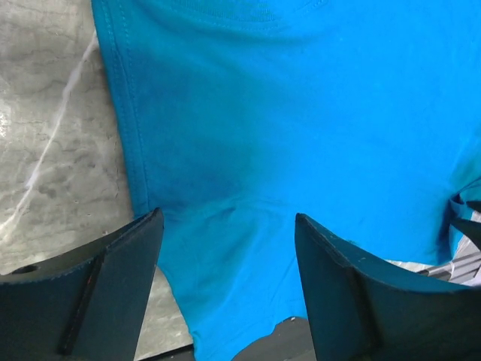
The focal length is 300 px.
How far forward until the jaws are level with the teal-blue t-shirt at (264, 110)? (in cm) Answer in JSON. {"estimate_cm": 7.8}
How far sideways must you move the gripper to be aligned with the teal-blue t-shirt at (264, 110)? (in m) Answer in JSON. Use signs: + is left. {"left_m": -0.022}
